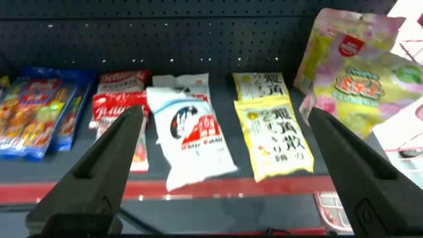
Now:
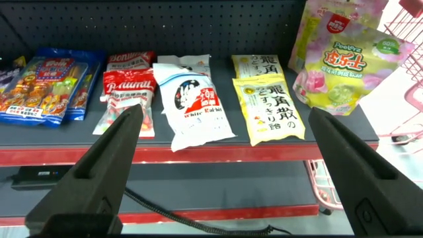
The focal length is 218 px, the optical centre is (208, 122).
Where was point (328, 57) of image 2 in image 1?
[340, 83]
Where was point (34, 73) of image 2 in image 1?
[17, 96]
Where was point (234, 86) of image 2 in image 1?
[235, 109]
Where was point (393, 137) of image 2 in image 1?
[401, 152]
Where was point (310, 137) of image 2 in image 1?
[319, 167]
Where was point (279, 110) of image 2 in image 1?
[285, 139]
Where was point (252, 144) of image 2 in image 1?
[257, 179]
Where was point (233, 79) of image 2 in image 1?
[235, 102]
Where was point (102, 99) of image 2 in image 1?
[91, 125]
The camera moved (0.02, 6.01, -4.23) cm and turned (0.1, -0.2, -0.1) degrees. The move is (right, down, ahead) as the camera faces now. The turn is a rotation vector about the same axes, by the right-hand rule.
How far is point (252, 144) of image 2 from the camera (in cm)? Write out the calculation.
Match in image 1: (257, 179)
Lens distortion: small
Without the rotation = (257, 179) rotated by (-0.1, 0.2, 0.1) degrees = (258, 180)
Shift in y = 180 - 144 = 36 px
Pixels from centre = 180 - 122 = 58 px
Depth = (focal length · move down - pixels from centre · move ahead) / shift = (218 · 6.01 - 58 · (-4.23)) / 36 = (1310.18 - (-245.34)) / 36 = 1555.52 / 36 = 43.2 cm
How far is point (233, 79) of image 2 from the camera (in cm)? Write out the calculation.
Match in image 1: (235, 102)
Lens distortion: small
Without the rotation = (235, 102) rotated by (-0.1, 0.2, 0.1) degrees = (236, 102)
Shift in y = 102 - 79 = 23 px
Pixels from centre = 102 - 122 = -20 px
Depth = (focal length · move down - pixels from centre · move ahead) / shift = (218 · 6.01 - (-20) · (-4.23)) / 23 = (1310.18 - 84.6) / 23 = 1225.58 / 23 = 53.3 cm
